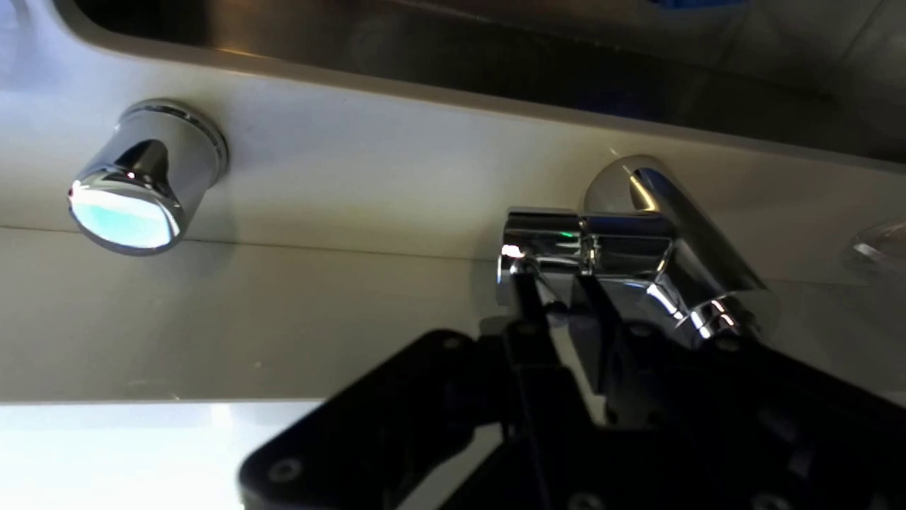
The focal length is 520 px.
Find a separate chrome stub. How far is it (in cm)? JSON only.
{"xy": [151, 171], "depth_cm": 19.9}
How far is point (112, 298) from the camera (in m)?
0.24
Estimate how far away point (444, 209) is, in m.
0.29
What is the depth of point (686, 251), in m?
0.24
